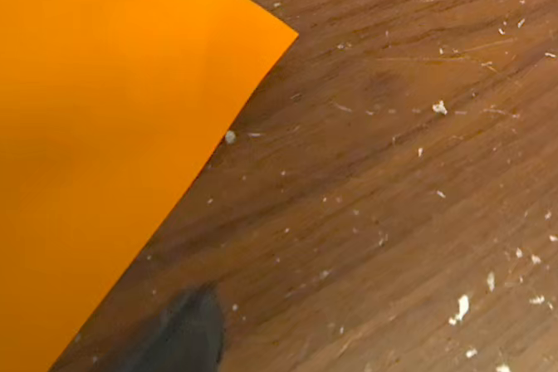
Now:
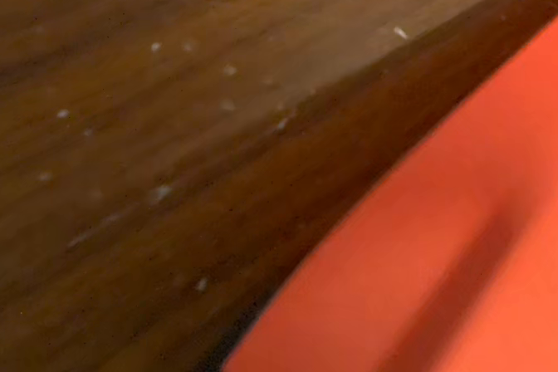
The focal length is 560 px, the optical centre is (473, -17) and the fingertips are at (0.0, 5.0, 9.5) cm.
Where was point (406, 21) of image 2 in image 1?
[443, 187]
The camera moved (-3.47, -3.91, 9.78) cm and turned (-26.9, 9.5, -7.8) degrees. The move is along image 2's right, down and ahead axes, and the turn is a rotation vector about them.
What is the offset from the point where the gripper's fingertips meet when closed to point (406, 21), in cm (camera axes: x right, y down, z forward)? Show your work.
In image 1: (443, 187)
Lens distortion: small, but non-square pixels can throw off triangulation
Estimated depth ~ 10.5 cm
Right of the camera = (x - centre x) * depth / focal length = (406 - 473) * 10.5 / 560 = -1.3 cm
Down from the camera = (y - centre y) * depth / focal length = (21 - (-17)) * 10.5 / 560 = 0.7 cm
Offset = (right, down, depth) - fingertips = (-1.3, 0.7, 10.5) - (0.0, 5.0, 9.5) = (-1.3, -4.3, 1.0) cm
Is that point where the fingertips would close? no
